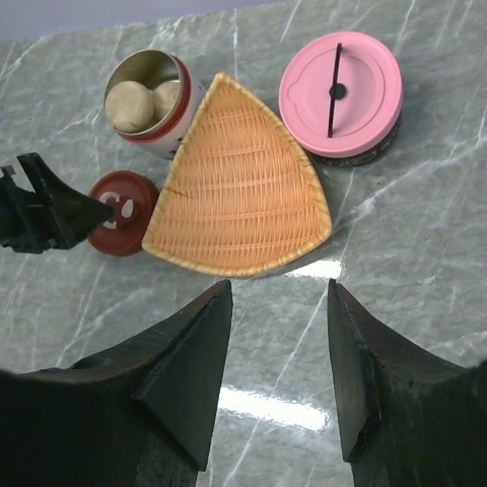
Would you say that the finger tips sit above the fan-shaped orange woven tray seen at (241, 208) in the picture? No.
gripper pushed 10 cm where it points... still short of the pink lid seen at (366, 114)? Yes.
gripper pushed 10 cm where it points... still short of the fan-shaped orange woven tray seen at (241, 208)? Yes.
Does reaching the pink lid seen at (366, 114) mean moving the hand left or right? Right.
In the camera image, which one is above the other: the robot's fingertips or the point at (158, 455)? The robot's fingertips.
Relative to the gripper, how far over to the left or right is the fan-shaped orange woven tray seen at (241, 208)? Left by 2.2 in.
